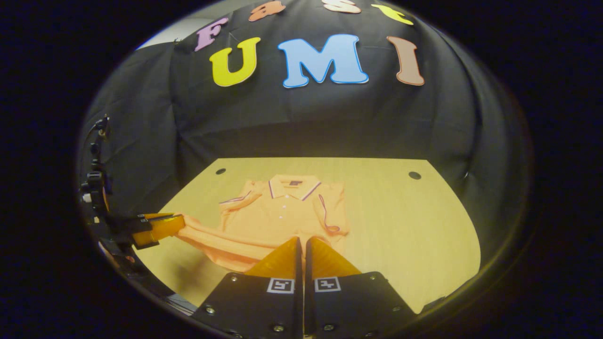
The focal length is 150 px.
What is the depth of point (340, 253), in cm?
26.6
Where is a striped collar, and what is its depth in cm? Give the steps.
Pixel: (296, 186)
Edge pixels: (269, 186), (315, 188)
Size in the image = √((315 − 269)² + (188 − 186)²) = 46 px
Real size ≈ 15.3 cm
Depth = focal length × real size / size in the image = 150 × 15.3 / 46 = 49.9 cm
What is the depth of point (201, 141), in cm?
77.3
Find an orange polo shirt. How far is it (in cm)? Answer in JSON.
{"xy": [285, 207], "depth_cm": 40.9}
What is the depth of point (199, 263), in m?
0.226
